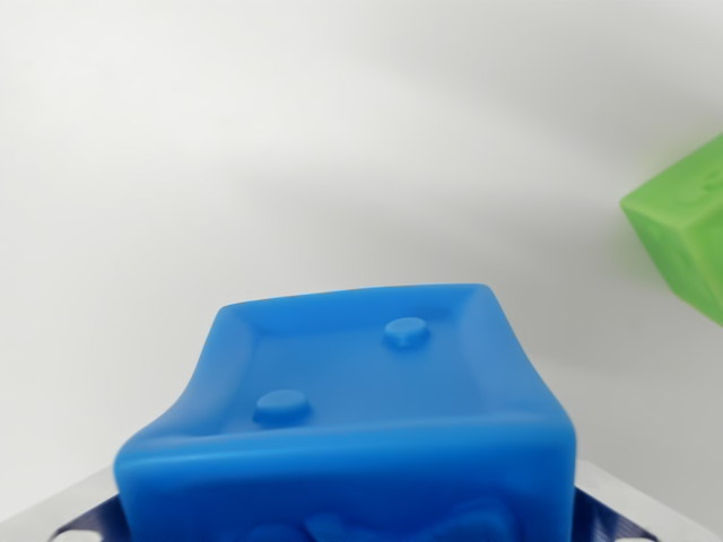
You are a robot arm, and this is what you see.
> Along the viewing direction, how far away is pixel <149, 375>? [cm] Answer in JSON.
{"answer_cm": 27.5}
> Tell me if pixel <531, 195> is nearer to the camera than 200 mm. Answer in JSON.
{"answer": false}
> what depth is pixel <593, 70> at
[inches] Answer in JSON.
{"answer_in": 9.4}
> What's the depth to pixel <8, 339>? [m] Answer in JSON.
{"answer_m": 0.270}
